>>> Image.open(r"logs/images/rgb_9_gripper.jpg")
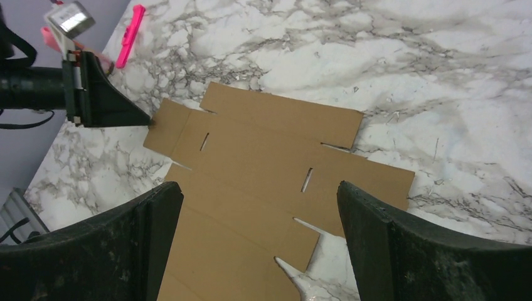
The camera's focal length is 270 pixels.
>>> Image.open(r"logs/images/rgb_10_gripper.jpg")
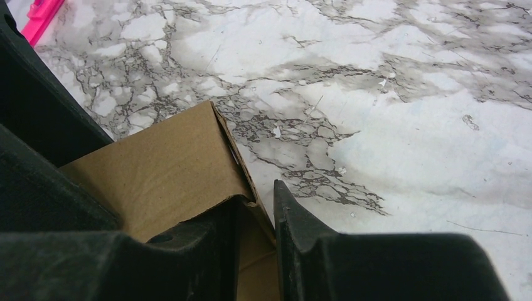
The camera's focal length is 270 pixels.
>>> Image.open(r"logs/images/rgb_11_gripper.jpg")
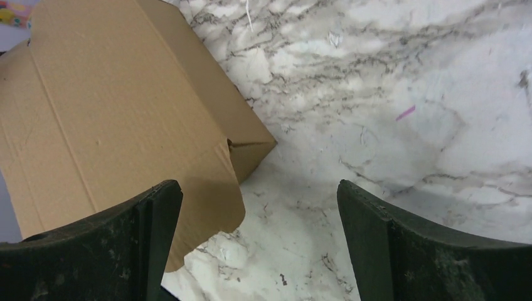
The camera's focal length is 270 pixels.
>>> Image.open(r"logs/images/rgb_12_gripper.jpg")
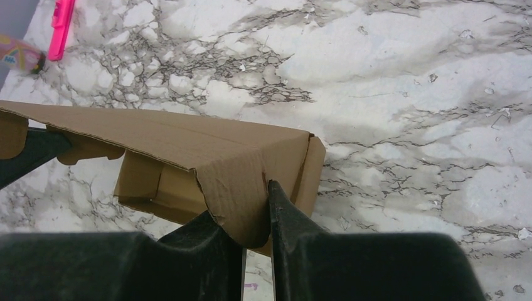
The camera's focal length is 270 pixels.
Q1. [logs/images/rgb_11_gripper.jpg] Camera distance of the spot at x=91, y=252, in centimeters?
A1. 7.5

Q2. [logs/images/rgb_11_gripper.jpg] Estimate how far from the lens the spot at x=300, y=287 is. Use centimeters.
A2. 20.8

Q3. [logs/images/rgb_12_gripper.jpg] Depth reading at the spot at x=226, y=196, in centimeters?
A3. 9.8

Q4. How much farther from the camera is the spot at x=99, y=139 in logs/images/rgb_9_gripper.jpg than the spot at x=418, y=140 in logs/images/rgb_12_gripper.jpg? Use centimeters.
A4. 33.0

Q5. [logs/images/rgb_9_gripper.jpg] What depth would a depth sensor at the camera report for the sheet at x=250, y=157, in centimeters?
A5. 36.6

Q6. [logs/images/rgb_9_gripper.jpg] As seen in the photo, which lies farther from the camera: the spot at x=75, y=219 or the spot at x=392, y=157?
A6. spot at x=75, y=219

